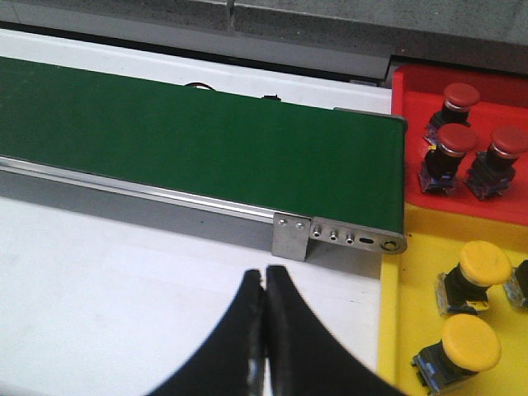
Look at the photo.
To slip past the yellow tray at [411, 323] without contact, should the gripper travel along the left or right part of the frame?
(A) left
(B) right
-> A
If the goal is to get the yellow tray at [411, 323] nearer the photo's vertical midline, should I tap its left or right side?
(A) left
(B) right
-> B
